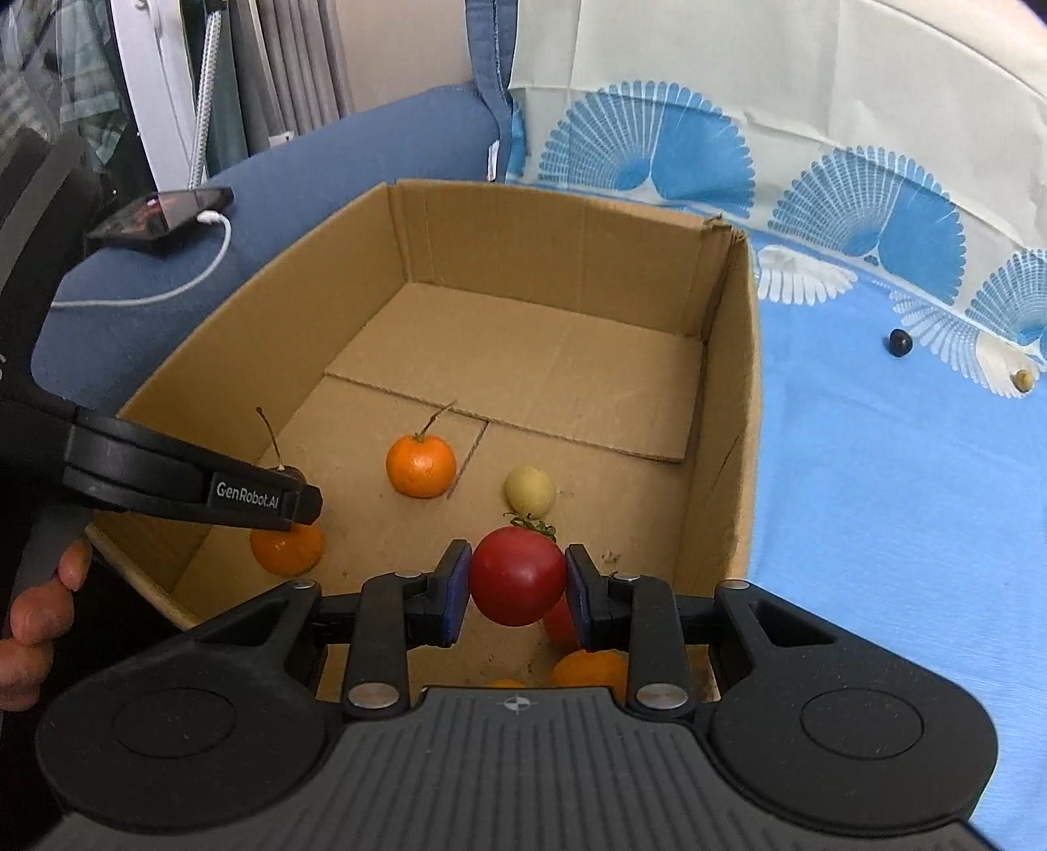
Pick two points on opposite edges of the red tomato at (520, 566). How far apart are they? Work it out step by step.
Actual size ≈ 2.8 cm
Edge pixels: (503, 625), (531, 530)
Apparent size = √((531 - 503)² + (625 - 530)²) = 99 px
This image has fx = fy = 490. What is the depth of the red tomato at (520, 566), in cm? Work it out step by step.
Distance = focal length · actual size / apparent size = 490 · 2.8 / 99 = 13.9 cm
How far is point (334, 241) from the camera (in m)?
0.321
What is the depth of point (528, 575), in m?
0.128
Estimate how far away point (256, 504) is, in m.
0.134
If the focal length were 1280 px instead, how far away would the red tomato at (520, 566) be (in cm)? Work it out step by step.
Distance = focal length · actual size / apparent size = 1280 · 2.8 / 99 = 36.2 cm
